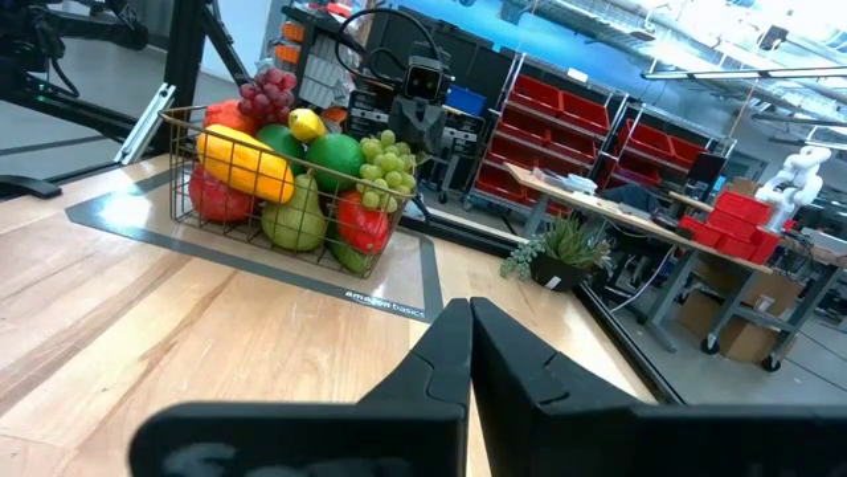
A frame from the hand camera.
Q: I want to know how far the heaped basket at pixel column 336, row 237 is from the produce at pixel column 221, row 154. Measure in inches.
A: 6.3 in
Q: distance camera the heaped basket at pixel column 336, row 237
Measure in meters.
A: 0.534 m
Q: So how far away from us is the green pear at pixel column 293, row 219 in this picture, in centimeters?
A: 49.0 cm
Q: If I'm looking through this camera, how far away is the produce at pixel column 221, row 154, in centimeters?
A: 45.0 cm
